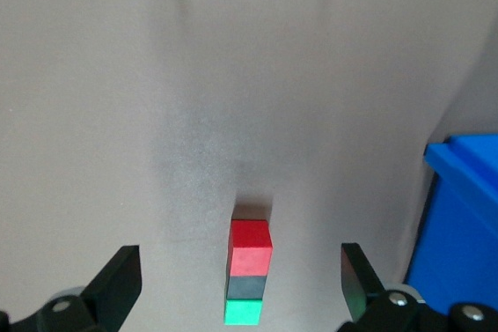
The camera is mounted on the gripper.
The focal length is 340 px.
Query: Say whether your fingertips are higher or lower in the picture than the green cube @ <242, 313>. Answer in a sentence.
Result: In the picture, the fingertips appear higher than the green cube @ <242, 313>.
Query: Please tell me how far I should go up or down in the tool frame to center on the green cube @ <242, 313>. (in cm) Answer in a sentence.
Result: The gripper should go 13.9 cm down.
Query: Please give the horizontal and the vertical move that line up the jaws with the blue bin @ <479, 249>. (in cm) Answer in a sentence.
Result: Translate 17.7 cm right and 4.6 cm down.
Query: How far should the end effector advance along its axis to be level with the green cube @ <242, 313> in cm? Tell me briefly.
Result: 14.7 cm ahead.
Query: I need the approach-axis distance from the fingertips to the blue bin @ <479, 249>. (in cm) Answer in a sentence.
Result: It's 8.9 cm.
